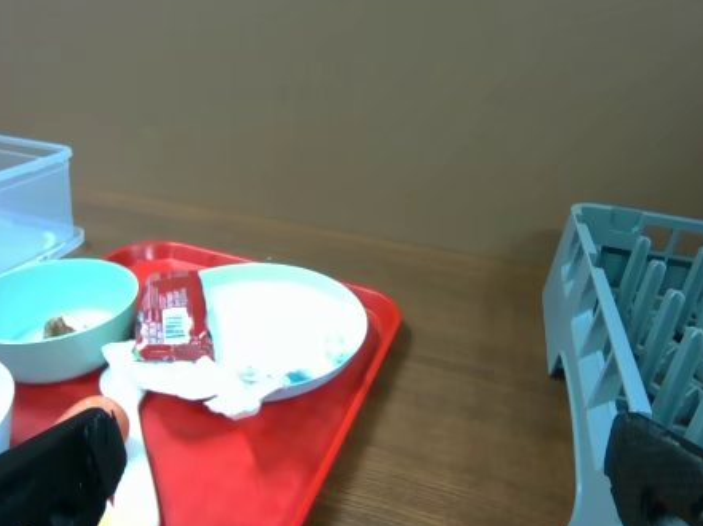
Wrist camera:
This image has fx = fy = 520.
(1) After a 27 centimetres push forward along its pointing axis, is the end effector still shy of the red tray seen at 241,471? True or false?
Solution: false
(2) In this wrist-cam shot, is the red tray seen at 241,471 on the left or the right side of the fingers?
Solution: left
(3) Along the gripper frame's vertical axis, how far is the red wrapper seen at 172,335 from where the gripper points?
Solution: down: 13.7 centimetres
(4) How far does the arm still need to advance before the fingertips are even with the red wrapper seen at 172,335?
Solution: 23.1 centimetres
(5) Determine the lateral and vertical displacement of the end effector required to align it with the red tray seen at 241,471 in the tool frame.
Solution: left: 7.3 centimetres / down: 18.1 centimetres
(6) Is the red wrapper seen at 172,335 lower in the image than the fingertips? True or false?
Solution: false
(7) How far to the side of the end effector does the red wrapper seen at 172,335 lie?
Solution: left: 13.4 centimetres
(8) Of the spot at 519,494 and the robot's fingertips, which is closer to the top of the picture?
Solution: the robot's fingertips
